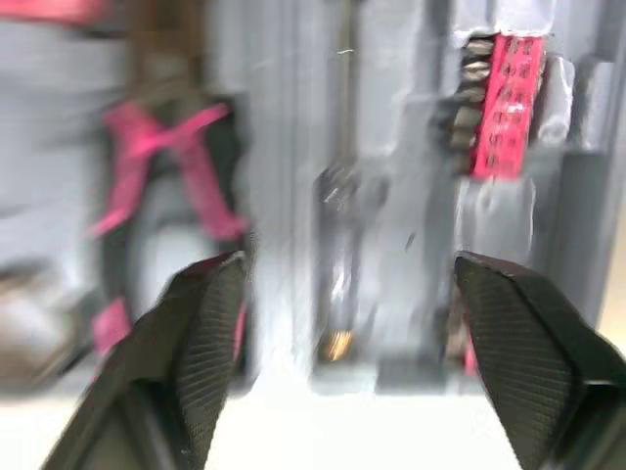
- Need depth of the screwdriver at (342,146) from the camera. Use meters. Digits only.
= 0.139
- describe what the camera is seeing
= A blurry wrist-camera view of a grey moulded tool tray holding pink and black tools on a pale surface, with two dark ribbed gripper fingers at the bottom.
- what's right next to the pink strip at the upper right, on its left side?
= a row of small metal pieces
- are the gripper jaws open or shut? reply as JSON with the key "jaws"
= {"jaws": "open"}
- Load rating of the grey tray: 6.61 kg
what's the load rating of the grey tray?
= The grey tray is rated for 6.61 kg.
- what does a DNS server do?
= It translates domain names into IP addresses.
- Check if the point at (518,277) is closer to camera than the point at (540,137).
= yep
- For the log: distance between the point at (518,277) and the point at (301,340) (meters)? Digits only.
= 0.093
